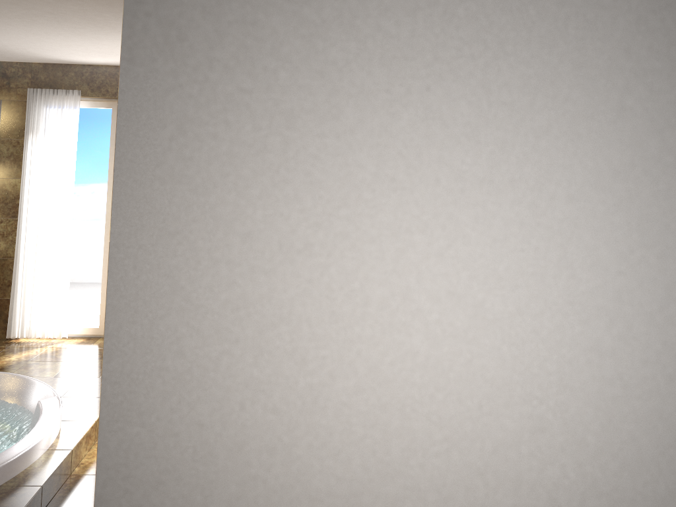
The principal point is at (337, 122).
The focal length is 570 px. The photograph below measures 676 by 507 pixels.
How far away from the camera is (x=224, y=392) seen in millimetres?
1468

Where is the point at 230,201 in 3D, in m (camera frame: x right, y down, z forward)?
(-0.28, 0.21, 1.50)

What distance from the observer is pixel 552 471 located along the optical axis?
4.91ft

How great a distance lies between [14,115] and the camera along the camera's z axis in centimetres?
522

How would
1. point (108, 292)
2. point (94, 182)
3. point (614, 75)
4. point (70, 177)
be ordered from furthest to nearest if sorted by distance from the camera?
point (94, 182)
point (70, 177)
point (614, 75)
point (108, 292)

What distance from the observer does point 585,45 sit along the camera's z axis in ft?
5.20

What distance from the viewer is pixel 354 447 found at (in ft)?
4.84

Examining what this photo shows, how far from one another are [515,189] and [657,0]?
673 mm

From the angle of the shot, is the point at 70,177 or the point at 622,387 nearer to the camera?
the point at 622,387

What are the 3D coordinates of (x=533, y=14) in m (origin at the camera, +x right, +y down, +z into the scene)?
(0.54, -0.30, 1.58)

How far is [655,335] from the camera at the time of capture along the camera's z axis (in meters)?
1.54

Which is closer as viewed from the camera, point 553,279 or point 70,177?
point 553,279

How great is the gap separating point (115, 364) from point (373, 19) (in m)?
1.12

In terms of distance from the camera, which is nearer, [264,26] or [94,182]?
[264,26]

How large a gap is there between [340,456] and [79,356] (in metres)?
4.03

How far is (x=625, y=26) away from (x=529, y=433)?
44.5 inches

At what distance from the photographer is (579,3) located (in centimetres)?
159

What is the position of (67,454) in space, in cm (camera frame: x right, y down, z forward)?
(-138, 170, 292)

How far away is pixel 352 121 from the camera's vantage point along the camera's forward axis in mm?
1536

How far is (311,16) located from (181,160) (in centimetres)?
52

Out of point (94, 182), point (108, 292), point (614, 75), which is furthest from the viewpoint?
point (94, 182)

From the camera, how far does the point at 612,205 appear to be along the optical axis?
61.2 inches

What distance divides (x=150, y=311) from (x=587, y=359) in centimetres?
116
